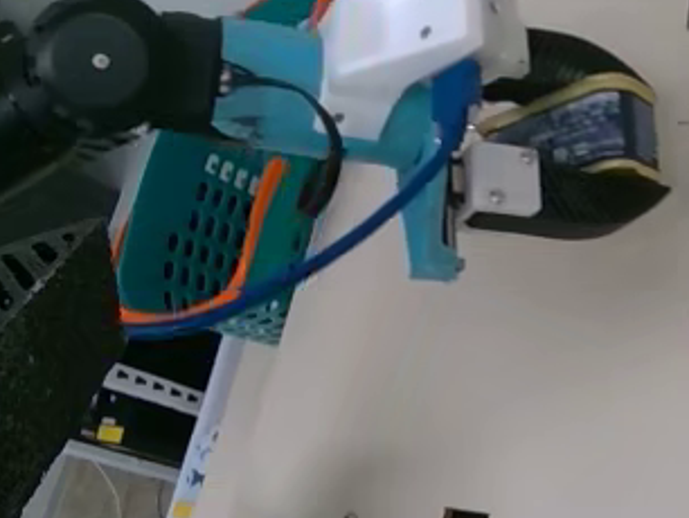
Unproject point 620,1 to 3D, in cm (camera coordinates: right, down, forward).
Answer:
(19.2, -18.0, 59.5)

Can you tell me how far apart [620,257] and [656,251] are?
0.080 feet

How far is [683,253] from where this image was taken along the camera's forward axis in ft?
1.562

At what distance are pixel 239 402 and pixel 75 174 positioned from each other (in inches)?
29.28

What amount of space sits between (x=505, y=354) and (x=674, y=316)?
12.1cm

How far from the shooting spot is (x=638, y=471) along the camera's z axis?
0.448 meters

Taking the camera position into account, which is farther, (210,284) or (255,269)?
(210,284)

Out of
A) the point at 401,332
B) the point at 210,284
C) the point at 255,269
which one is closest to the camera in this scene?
the point at 401,332

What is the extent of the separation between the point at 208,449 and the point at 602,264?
84.2 cm

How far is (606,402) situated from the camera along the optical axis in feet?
1.577

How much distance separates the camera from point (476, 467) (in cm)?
53.8

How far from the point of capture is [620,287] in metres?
0.502

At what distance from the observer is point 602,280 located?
1.687 ft

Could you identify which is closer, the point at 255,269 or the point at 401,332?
the point at 401,332

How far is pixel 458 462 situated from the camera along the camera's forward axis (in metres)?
0.551

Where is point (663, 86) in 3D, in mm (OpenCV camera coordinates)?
(200, -109, 535)

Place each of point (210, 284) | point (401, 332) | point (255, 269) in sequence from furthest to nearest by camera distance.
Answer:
point (210, 284), point (255, 269), point (401, 332)

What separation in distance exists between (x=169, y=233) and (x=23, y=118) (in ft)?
1.869

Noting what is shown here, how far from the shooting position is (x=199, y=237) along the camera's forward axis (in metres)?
0.983

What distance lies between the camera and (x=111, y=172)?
152.0 centimetres

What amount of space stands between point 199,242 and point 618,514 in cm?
63.0

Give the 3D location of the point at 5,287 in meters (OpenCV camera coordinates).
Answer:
(-0.037, 0.003, 0.104)
